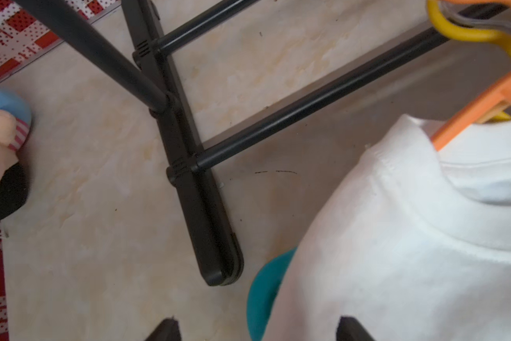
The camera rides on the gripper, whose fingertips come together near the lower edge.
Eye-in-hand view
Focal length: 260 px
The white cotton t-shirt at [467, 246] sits 10.6 centimeters from the gripper's fingertips.
